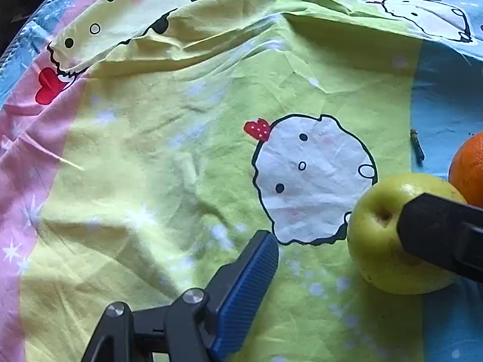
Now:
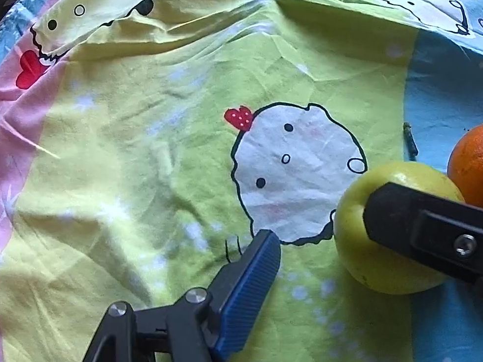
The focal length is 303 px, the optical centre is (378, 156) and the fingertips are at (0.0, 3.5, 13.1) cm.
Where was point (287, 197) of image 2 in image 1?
[303, 201]
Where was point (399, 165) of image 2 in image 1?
[410, 174]
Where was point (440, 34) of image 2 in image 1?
[443, 43]
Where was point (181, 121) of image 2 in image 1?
[203, 133]
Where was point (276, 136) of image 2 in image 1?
[292, 145]
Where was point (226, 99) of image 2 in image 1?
[244, 113]
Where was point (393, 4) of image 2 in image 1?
[397, 16]
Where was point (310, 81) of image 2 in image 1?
[321, 93]
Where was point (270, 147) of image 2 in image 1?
[287, 155]
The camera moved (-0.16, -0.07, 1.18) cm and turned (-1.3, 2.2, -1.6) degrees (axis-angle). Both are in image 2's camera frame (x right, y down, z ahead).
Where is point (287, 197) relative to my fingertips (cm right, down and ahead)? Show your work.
Same point in image 1: (303, 201)
Lens distortion: small
Without the rotation = (303, 201) rotated by (1.3, -2.2, 1.6) degrees = (290, 192)
Shift in y = 192 - 197 = -5 px, too small to triangulate
Estimated depth ≈ 12.6 cm
Right of the camera = (x - centre x) × depth / focal length = (287 - 378) × 12.6 / 303 = -3.8 cm
Down from the camera = (y - centre y) × depth / focal length = (197 - 156) × 12.6 / 303 = 1.7 cm
Offset = (right, down, depth) - fingertips = (-3.8, 1.7, 12.6) - (0.0, 3.5, 13.1) = (-3.8, -1.8, -0.5) cm
Between the fingers? maybe
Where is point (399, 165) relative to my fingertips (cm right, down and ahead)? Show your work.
Same point in image 1: (410, 174)
Lens distortion: small
Without the rotation = (410, 174) rotated by (1.3, -2.2, 1.6) degrees = (398, 168)
Shift in y = 168 - 165 = 3 px, too small to triangulate
Estimated depth ≈ 11.8 cm
Right of the camera = (x - centre x) × depth / focal length = (399 - 378) × 11.8 / 303 = 0.8 cm
Down from the camera = (y - centre y) × depth / focal length = (165 - 156) × 11.8 / 303 = 0.4 cm
Offset = (right, down, depth) - fingertips = (0.8, 0.4, 11.8) - (0.0, 3.5, 13.1) = (0.8, -3.1, -1.3) cm
Between the fingers? no
